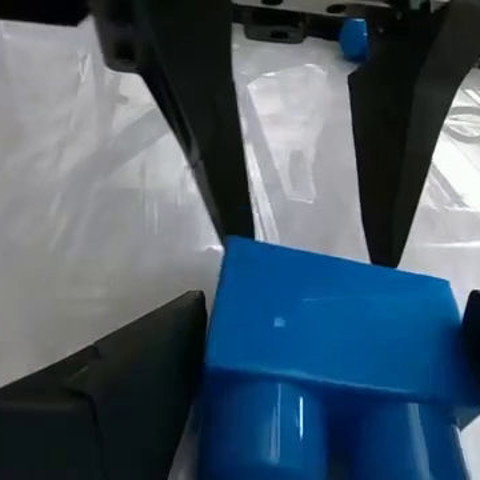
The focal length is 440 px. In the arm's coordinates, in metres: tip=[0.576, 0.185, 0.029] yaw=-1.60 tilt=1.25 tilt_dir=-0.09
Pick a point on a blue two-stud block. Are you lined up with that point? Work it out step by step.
Blue two-stud block: pixel (344, 388)
Spot straight below the gripper: (341, 314)
Error right in the image ≈ -0.004 m
Error up in the image ≈ -0.027 m
Image right, in the arm's axes = (cos(yaw), sin(yaw)) = (cos(-1.60), sin(-1.60)) = (-0.029, -1.000)
Image up, in the arm's axes = (-sin(yaw), cos(yaw)) = (1.000, -0.029)
Move = error right × image right + error up × image up = -0.004 × (-0.029, -1.000) + (-0.027) × (1.000, -0.029) = (-0.027, 0.005) m
Target = tip + move = (0.576, 0.185) + (-0.027, 0.005) = (0.549, 0.190) m
Distance to move = √((-0.027)² + 0.005²) = 0.027 m
Lined up (within 0.02 m)? 0.027 ≥ 0.02, so no
